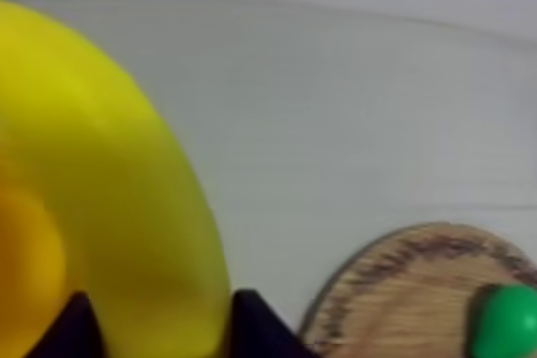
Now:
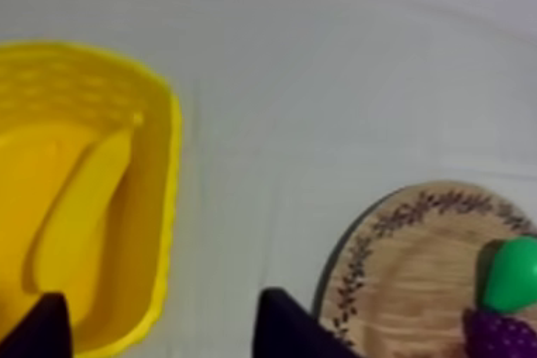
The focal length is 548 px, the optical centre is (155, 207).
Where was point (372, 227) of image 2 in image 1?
[351, 284]
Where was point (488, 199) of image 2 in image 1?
[480, 241]
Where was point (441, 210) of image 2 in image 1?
[428, 257]
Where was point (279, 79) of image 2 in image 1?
[250, 120]
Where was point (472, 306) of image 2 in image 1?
out of view
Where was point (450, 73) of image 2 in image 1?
[443, 94]
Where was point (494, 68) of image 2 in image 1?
[493, 82]
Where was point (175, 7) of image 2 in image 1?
[134, 44]
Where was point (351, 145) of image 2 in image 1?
[330, 190]
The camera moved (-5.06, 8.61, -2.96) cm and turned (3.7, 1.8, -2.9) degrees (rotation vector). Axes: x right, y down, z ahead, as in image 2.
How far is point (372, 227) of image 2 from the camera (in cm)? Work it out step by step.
Match in image 1: (351, 284)
Lens distortion: too large to triangulate
Depth by eye ≈ 48.3 cm
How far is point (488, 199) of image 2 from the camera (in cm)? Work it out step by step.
Match in image 1: (480, 241)
Lens distortion: too large to triangulate
Depth by eye ≈ 50.2 cm
